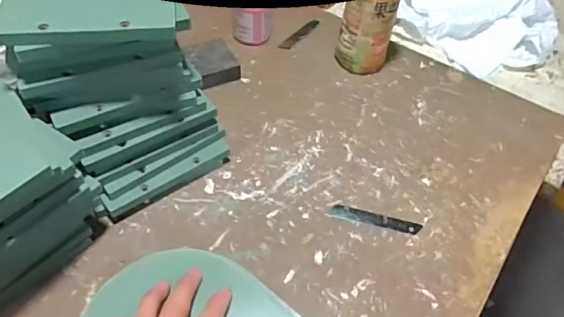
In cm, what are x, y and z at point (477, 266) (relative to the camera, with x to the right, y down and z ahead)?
(20.5, 11.2, 48.6)

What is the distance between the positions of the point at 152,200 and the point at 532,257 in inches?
56.50

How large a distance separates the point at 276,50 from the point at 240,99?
128 mm

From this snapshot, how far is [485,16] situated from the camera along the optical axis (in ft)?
2.511

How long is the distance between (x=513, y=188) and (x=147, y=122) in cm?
43.1

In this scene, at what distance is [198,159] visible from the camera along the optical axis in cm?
52.8

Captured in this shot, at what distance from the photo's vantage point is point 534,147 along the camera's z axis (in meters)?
0.607

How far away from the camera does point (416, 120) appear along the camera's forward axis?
628mm

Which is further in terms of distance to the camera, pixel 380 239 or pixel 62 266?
pixel 380 239

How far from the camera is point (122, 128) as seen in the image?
0.468 m

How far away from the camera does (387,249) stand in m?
0.493

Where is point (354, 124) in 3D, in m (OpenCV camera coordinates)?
(0.097, -0.045, 0.617)

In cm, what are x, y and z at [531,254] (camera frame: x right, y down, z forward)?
(82.4, 31.8, 153.5)

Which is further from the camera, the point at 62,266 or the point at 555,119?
the point at 555,119

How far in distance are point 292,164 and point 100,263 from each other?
24.0cm

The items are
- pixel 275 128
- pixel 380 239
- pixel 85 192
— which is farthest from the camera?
pixel 275 128

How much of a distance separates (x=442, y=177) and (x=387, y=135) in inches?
3.49

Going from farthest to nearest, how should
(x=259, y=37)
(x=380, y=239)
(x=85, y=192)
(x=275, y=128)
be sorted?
(x=259, y=37) → (x=275, y=128) → (x=380, y=239) → (x=85, y=192)

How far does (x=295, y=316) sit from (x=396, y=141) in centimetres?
30.1

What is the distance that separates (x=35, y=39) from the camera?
37.7 centimetres

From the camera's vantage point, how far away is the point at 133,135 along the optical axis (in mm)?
474

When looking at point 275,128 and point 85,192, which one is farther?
point 275,128

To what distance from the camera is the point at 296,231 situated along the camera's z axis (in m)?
0.502
